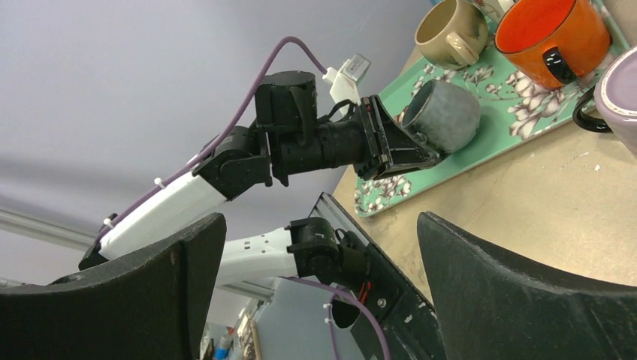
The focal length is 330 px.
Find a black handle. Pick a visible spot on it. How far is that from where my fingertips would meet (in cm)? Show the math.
Where the fingertips would meet: pixel (321, 218), depth: about 15.0 cm
Black handle: pixel (556, 64), depth: about 32.0 cm
Forward = object depth - fingertip depth = 32.0 - 15.0 = 17.0 cm
Right of the fingertips: about 23.2 cm
Down from the fingertips: about -13.6 cm
Total distance = sqrt(forward^2 + right^2 + down^2) = sqrt(17.0^2 + 23.2^2 + (-13.6)^2) = 31.8 cm
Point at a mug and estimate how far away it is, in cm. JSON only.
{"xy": [452, 33], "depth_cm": 47.9}
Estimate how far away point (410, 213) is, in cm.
53.0
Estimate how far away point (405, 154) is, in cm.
42.2
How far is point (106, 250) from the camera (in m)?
0.406
